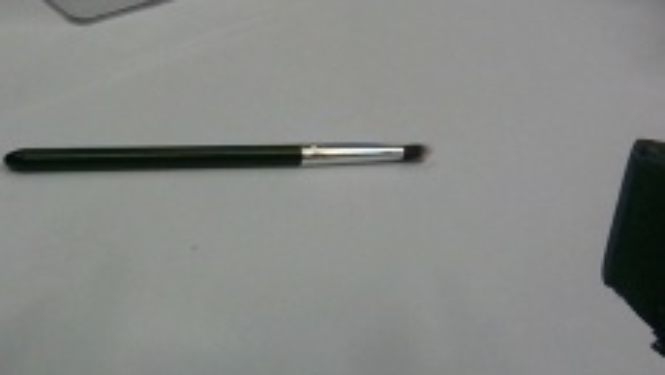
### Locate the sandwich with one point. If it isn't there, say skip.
skip

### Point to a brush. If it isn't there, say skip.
column 213, row 155

